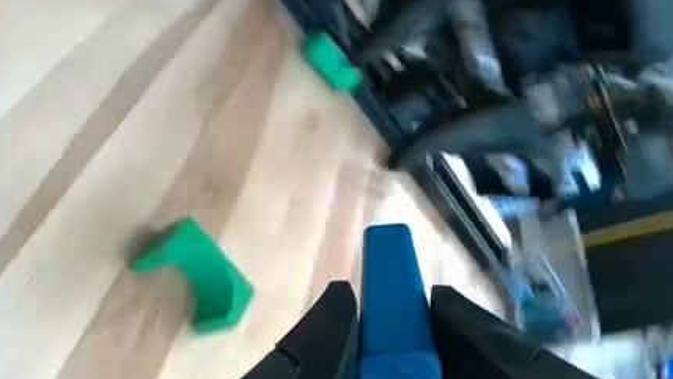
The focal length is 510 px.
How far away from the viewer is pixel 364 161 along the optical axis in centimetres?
54.3

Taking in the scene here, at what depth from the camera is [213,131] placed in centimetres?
36.4

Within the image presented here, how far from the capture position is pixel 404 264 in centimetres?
11.8

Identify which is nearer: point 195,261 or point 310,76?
point 195,261

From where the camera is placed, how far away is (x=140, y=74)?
0.33 m

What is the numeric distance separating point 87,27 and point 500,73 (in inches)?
9.32

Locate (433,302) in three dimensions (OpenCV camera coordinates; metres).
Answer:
(0.019, 0.022, 0.098)

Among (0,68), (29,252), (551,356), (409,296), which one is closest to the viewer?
(551,356)

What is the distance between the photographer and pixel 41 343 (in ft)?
0.72

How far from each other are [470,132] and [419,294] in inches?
6.12

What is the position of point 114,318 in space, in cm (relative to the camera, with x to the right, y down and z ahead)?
(-11.1, 6.5, 25.2)

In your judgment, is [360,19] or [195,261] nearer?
[195,261]

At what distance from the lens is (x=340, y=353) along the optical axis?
0.07m

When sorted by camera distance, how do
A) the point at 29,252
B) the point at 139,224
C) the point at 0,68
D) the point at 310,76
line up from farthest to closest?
the point at 310,76, the point at 139,224, the point at 0,68, the point at 29,252

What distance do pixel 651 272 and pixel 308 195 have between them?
14.813 ft

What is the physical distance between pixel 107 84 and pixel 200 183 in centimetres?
8.0

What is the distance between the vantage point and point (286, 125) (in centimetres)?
44.6

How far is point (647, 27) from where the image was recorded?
0.695 ft

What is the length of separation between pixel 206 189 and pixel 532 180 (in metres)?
0.20

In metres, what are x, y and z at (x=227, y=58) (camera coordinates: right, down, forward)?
(-0.085, -0.102, 0.407)

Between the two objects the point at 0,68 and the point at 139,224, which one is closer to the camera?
the point at 0,68

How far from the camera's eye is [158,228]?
0.966 ft

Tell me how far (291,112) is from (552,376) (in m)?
0.41
